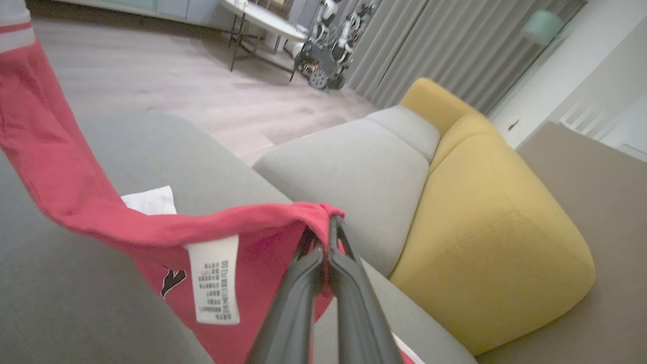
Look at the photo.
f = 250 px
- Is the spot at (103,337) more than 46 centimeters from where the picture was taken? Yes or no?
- No
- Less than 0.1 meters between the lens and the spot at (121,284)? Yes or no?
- No
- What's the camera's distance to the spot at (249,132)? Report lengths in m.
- The spot at (249,132) sits about 1.522 meters away.
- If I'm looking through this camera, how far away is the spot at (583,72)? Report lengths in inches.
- Maybe 52.3 inches.
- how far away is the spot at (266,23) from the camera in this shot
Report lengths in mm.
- Approximately 1895 millimeters.
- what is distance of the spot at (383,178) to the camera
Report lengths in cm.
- I'd estimate 104.3 centimeters.
